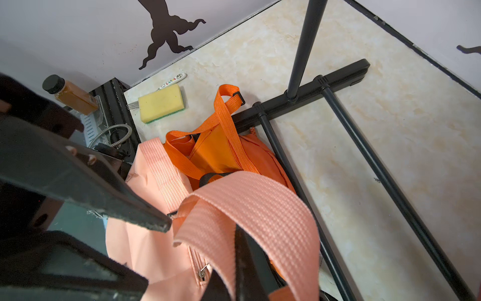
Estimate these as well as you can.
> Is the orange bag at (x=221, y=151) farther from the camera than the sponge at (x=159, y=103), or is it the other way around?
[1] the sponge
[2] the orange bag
[1]
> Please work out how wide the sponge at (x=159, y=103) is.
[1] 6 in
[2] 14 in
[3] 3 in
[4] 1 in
[3]
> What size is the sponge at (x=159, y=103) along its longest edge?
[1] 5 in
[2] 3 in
[1]
